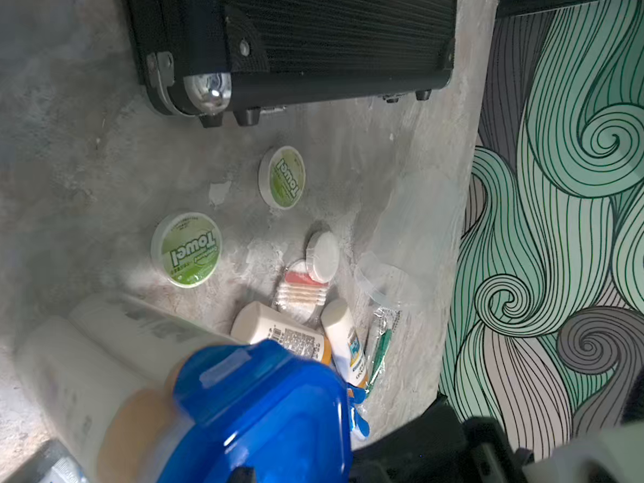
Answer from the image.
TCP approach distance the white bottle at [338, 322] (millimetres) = 236
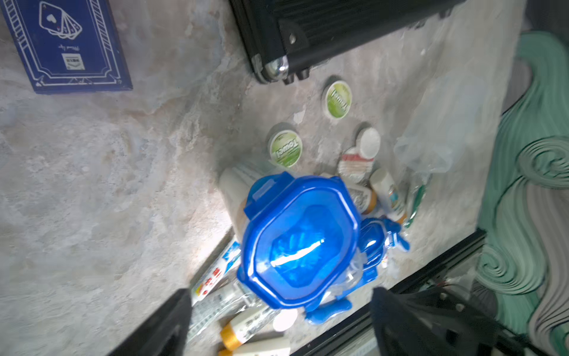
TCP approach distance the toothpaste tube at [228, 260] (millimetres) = 126
